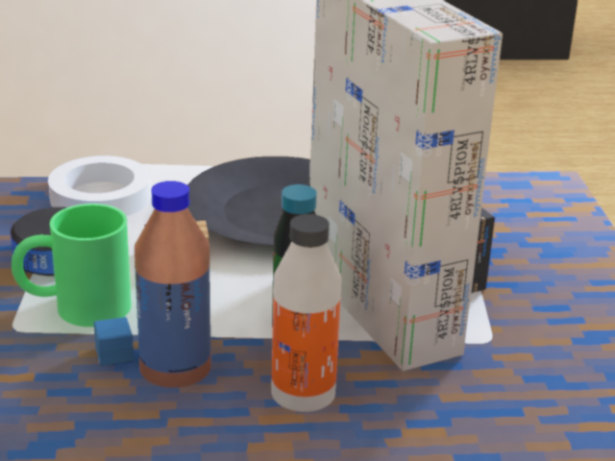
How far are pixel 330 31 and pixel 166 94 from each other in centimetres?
161.2

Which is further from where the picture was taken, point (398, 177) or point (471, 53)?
point (398, 177)

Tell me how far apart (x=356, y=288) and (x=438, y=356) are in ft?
0.32

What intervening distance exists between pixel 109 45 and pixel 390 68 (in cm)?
168.7

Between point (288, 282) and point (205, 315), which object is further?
point (205, 315)

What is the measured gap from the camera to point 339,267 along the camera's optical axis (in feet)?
3.46

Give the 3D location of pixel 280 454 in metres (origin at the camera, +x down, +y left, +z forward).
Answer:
(0.174, 0.021, 0.879)

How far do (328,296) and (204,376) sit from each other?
0.495ft

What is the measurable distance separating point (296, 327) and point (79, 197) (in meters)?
0.40

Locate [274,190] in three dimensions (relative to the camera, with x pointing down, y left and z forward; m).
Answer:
(-0.044, 0.037, 1.261)

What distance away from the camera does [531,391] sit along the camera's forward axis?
0.96m

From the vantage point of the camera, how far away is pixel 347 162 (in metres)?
1.00

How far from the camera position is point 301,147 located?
2645 mm

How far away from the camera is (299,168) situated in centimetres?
128.9

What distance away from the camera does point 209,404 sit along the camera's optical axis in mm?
930

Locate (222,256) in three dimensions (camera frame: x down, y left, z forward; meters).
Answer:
(0.027, 0.085, 1.139)

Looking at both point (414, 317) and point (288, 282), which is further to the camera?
point (414, 317)

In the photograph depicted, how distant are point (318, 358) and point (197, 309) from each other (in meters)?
0.11

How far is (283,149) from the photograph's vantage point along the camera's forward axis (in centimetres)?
264.3

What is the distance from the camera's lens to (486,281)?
43.11 inches

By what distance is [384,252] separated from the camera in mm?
965
